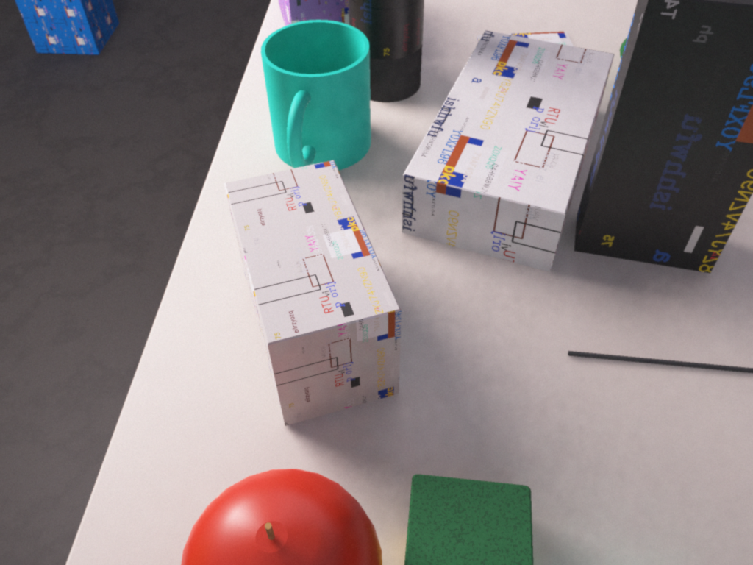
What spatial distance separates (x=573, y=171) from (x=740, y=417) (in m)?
0.173

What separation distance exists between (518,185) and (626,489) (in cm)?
18.7

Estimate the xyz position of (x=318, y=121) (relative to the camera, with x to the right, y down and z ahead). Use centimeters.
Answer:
(-4.1, -11.4, 48.4)

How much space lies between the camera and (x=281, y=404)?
359 millimetres

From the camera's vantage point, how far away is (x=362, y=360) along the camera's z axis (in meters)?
0.353

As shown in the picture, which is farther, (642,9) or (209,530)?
(642,9)

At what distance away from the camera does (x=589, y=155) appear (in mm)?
530

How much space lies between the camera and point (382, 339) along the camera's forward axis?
0.345 meters

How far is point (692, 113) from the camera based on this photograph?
368 mm

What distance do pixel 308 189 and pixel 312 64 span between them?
0.182 m

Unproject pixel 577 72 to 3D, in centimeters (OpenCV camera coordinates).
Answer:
(15.0, -15.7, 51.2)

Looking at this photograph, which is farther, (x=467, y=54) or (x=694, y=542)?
(x=467, y=54)

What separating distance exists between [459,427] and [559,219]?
14.0cm

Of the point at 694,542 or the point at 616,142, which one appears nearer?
the point at 694,542

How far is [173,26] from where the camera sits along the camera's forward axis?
199.7 cm

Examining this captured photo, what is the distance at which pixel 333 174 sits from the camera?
400 mm

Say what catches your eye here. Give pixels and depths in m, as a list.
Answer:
- box (507,149): 0.451 m

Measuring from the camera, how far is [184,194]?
4.942 feet
